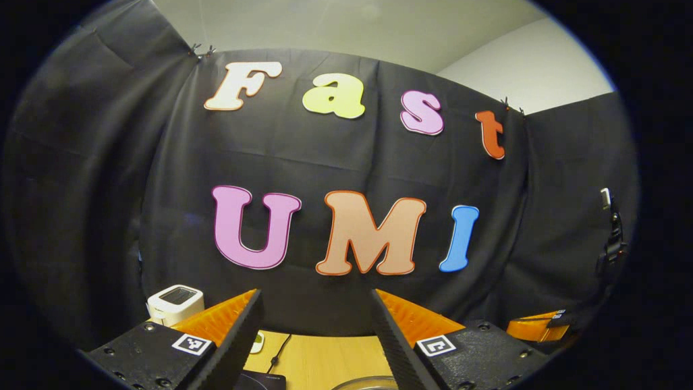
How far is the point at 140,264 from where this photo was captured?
1.675 ft

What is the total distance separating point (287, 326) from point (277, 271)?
0.256m

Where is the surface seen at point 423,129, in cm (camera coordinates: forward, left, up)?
(72.2, -28.7, 26.6)

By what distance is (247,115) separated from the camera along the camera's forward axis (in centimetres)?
64.3

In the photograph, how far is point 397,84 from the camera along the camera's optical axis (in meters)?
0.739

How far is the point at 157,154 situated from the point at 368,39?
179.7 cm

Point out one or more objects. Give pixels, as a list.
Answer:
- desk (318, 360)

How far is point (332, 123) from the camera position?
26.76 inches

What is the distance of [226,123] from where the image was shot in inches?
24.82

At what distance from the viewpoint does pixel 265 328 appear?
598 mm

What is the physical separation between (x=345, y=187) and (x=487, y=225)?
1.977 ft

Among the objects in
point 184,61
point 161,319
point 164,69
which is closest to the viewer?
point 161,319

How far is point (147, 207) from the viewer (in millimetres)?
543

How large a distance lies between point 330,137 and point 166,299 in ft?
2.566

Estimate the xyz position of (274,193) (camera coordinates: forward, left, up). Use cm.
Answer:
(63.1, 21.7, 0.6)

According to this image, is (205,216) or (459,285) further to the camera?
(459,285)

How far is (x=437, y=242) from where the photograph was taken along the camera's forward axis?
69.8 centimetres

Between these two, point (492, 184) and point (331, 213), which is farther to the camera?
point (492, 184)
